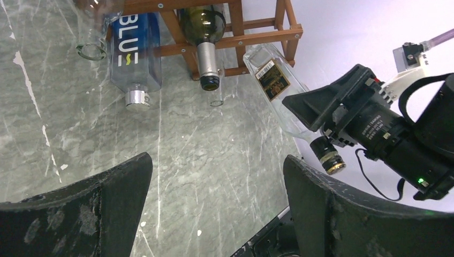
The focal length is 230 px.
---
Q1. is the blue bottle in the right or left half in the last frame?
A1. left

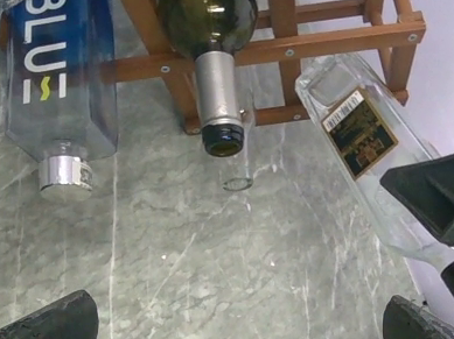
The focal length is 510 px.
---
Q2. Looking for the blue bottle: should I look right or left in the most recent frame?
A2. left

